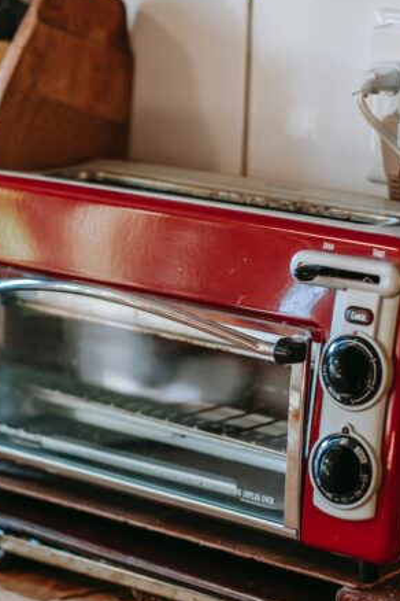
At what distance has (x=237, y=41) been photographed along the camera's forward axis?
5.24 ft

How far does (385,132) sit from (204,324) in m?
0.26

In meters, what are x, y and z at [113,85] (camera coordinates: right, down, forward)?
(-0.09, -0.21, 1.64)

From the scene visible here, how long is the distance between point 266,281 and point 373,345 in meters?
0.11

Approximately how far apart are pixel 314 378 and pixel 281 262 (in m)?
0.09

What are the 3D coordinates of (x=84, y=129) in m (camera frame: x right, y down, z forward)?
(-0.11, -0.17, 1.61)

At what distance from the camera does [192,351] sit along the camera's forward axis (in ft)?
4.45

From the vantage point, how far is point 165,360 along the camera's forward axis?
1.38 m

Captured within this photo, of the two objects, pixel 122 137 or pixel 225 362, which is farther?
pixel 122 137

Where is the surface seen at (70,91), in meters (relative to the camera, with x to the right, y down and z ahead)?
(-0.12, -0.20, 1.58)

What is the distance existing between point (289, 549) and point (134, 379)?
0.20 meters

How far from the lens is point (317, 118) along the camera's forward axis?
1.55 meters

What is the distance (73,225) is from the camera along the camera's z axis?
4.57 feet

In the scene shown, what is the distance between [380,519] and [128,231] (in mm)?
317

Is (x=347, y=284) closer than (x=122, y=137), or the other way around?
(x=347, y=284)

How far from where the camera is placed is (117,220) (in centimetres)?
137

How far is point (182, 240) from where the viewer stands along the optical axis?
52.2 inches

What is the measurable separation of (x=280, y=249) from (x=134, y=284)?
0.14 m

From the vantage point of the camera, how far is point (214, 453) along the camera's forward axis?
1.34m

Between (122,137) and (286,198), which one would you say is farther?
(122,137)

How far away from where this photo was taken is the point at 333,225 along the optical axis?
4.19ft
